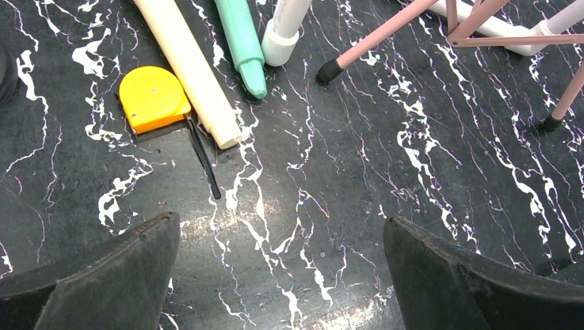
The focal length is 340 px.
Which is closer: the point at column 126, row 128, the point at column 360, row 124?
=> Looking at the point at column 126, row 128 and the point at column 360, row 124, the camera sits closer to the point at column 126, row 128.
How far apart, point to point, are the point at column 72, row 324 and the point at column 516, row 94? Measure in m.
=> In the real scene, the point at column 72, row 324 and the point at column 516, row 94 are separated by 0.584 m, point to point.
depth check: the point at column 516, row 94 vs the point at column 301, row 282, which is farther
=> Measured from the camera, the farther of the point at column 516, row 94 and the point at column 301, row 282 is the point at column 516, row 94.
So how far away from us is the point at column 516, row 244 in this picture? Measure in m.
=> Judging by eye, the point at column 516, row 244 is 0.407 m from the camera.
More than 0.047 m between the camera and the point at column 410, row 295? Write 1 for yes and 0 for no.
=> 1
